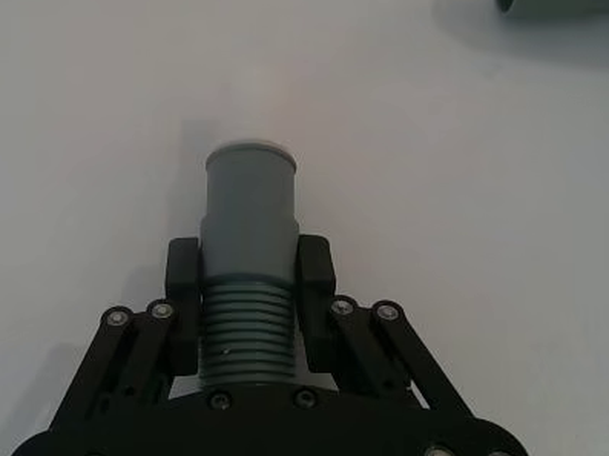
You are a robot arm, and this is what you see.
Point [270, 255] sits 16.1 cm from the camera.
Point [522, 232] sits 17.5 cm from the camera.
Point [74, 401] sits 12.7 cm from the camera.
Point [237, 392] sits 11.8 cm from the camera.
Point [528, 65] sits 20.2 cm from the camera.
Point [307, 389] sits 12.1 cm from the camera.
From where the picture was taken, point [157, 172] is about 18.5 cm away.
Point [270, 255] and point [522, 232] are 7.0 cm apart.
